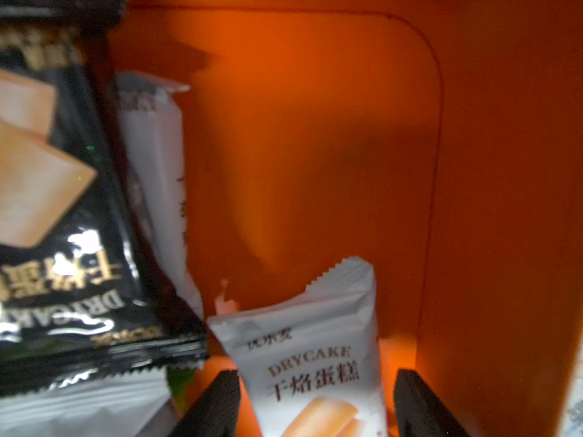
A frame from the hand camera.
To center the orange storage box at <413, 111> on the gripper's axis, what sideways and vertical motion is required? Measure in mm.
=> 30 millimetres to the right and 77 millimetres up
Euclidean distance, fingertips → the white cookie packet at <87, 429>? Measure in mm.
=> 65 millimetres
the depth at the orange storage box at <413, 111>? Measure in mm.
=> 91 millimetres
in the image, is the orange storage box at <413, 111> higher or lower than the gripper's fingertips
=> higher
